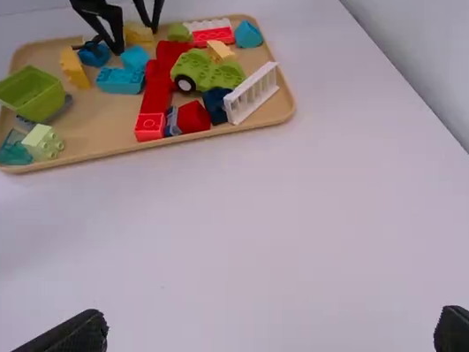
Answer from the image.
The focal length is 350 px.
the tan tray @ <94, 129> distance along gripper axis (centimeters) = 37
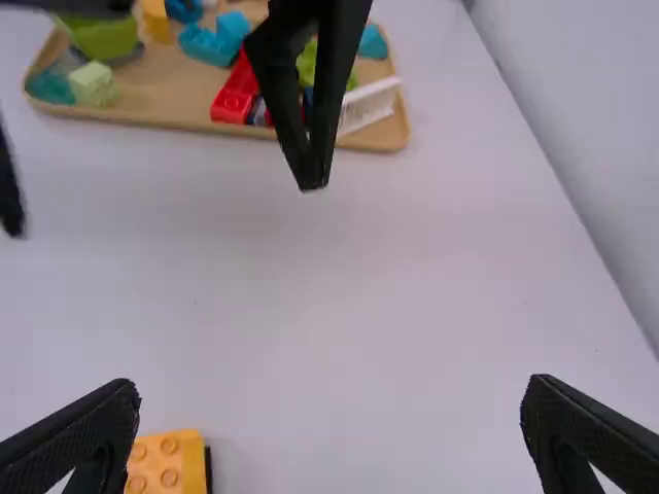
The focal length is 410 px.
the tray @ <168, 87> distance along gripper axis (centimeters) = 38
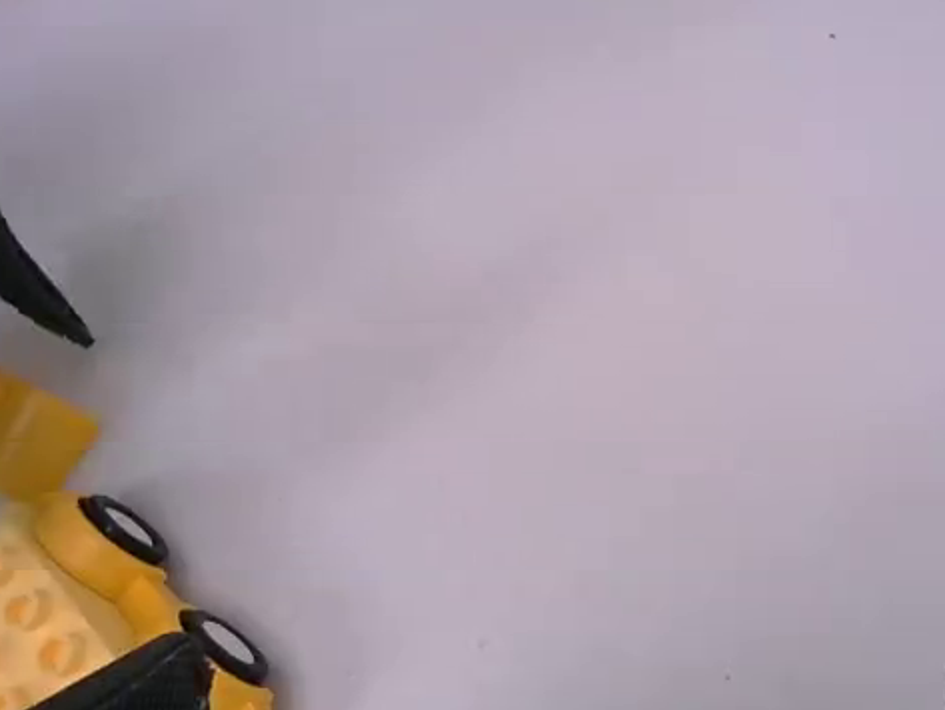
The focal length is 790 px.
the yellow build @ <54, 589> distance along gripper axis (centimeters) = 8
